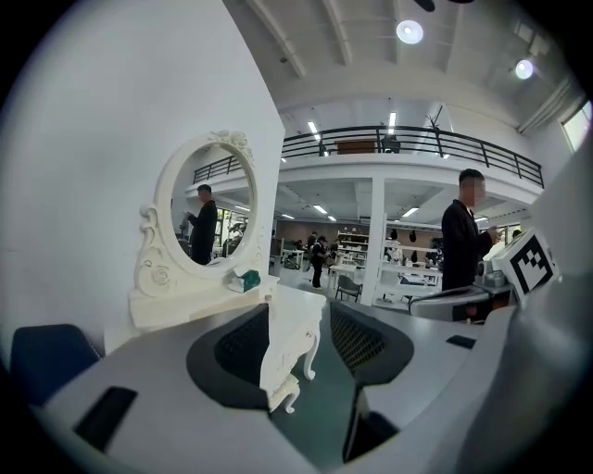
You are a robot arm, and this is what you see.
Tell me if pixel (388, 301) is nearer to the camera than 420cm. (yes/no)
yes
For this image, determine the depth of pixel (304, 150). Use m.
Measured from the camera, pixel (304, 150) is 2.963m away.
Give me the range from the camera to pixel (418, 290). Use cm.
The distance between the lens and pixel (418, 290) is 215.4cm.
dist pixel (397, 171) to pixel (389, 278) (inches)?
Pixel (389, 278) lies at a distance from pixel (397, 171) of about 79.1in.
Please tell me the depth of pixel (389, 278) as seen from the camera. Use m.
The distance from the camera to pixel (389, 278) is 2.431m.
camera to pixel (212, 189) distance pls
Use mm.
Pixel (212, 189) appears at a camera distance of 541mm.
